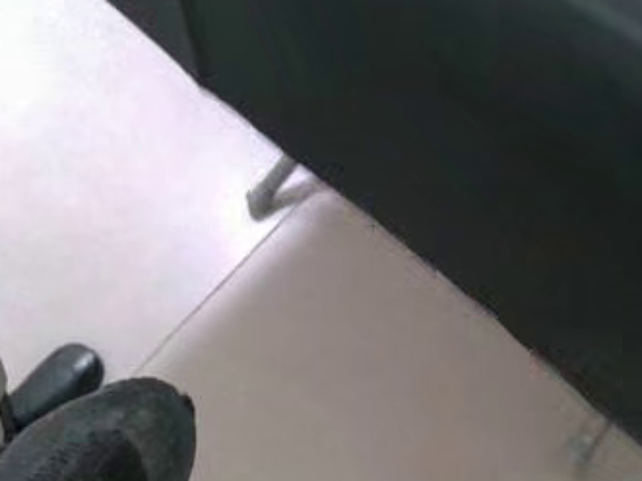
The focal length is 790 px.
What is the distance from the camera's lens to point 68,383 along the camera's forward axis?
2.454ft

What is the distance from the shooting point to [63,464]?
0.074 meters

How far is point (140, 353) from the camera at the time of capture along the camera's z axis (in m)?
0.812

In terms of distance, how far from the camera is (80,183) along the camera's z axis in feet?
2.922

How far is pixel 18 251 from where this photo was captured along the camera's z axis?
0.863m

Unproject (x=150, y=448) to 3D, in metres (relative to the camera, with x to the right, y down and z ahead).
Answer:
(-0.018, 0.023, 0.085)

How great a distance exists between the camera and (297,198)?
0.863 metres

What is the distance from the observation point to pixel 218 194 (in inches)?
34.63

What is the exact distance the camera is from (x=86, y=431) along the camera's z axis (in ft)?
0.261

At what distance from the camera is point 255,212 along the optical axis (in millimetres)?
868
